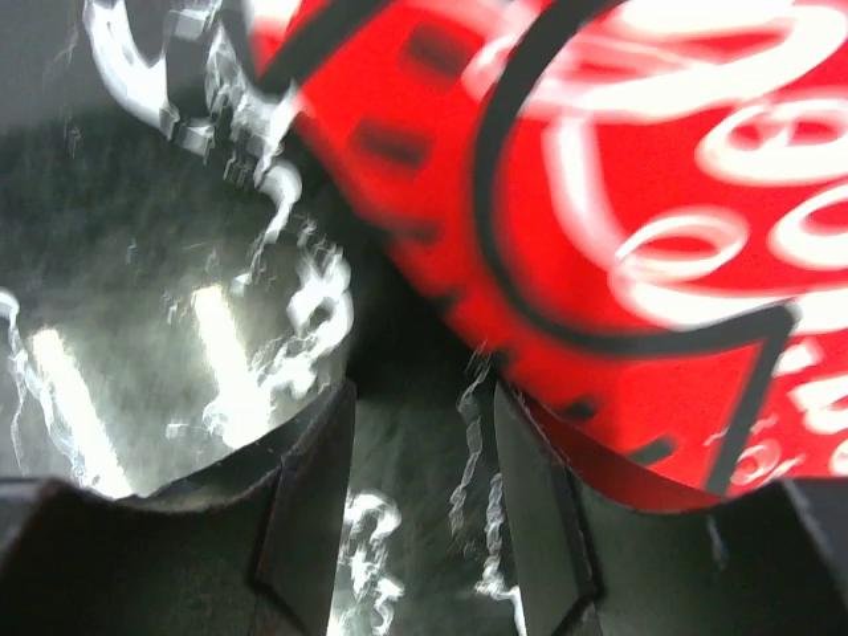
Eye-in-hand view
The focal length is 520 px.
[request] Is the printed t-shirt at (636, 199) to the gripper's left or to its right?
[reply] Right
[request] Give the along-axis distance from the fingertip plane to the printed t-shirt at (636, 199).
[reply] Approximately 6 mm
